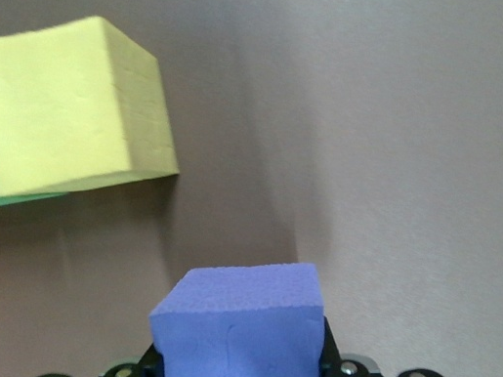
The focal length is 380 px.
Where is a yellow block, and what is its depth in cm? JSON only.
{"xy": [69, 97], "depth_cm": 15.1}
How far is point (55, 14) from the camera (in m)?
0.21
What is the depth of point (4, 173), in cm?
15.4
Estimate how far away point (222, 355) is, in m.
0.12
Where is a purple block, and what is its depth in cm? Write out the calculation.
Location: (238, 331)
Endpoints: (160, 352), (322, 343)
Size in pixels = √((322 - 160)² + (352 - 343)²) = 162 px
Physical size ≈ 5.3 cm
Distance from the camera = focal length · physical size / size in pixels = 380 · 5.3 / 162 = 12.4 cm
